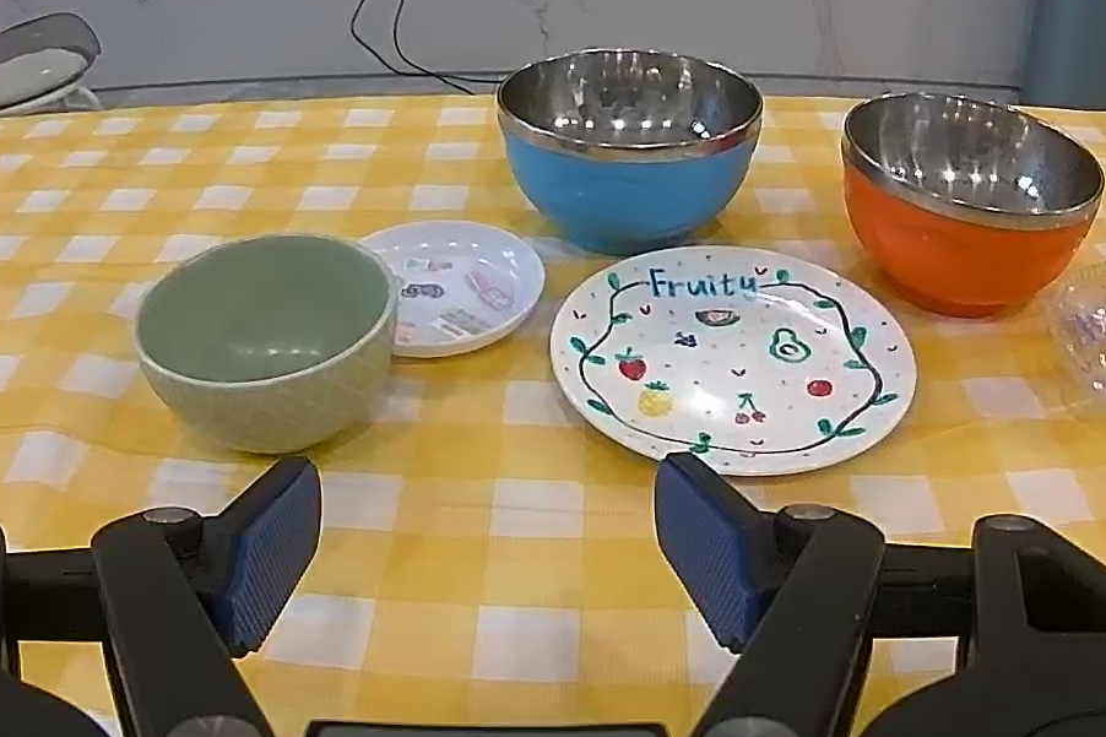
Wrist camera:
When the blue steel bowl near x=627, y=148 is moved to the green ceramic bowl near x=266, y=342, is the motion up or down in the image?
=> down
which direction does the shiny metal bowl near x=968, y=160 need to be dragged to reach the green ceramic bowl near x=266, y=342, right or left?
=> left
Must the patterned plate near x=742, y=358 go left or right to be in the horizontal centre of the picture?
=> left
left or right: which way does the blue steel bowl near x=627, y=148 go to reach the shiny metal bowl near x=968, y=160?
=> right
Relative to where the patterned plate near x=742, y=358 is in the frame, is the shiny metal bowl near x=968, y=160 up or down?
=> up
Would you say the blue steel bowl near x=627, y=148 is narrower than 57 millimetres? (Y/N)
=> N
